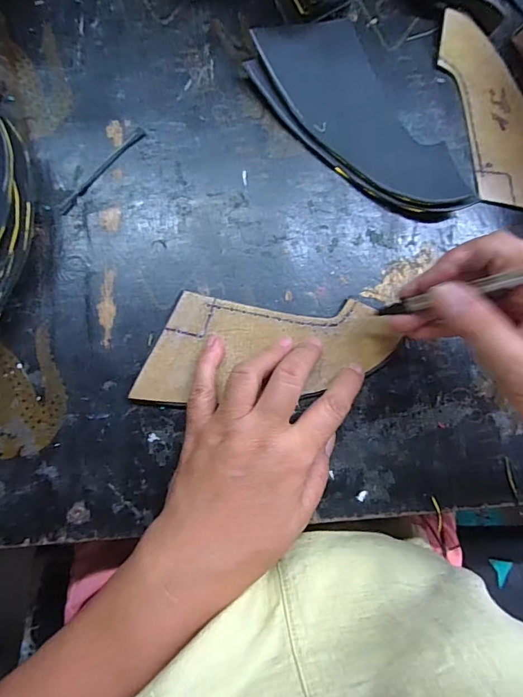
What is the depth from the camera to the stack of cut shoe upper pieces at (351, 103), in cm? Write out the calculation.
Edge pixels: (250, 31), (478, 199)
Actual span across the line of sight ≈ 20.1 cm
Apparent span = sqrt((478 - 250)^2 + (199 - 31)^2) = 283 px
Focal length ≈ 430 px
Distance = focal length * actual span / apparent span = 430 * 20.1 / 283 = 30.5 cm
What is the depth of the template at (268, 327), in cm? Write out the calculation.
Edge pixels: (152, 347), (386, 358)
Actual span across the line of sight ≈ 15.6 cm
Apparent span = sqrt((386 - 152)^2 + (358 - 347)^2) = 234 px
Distance = focal length * actual span / apparent span = 430 * 15.6 / 234 = 28.7 cm
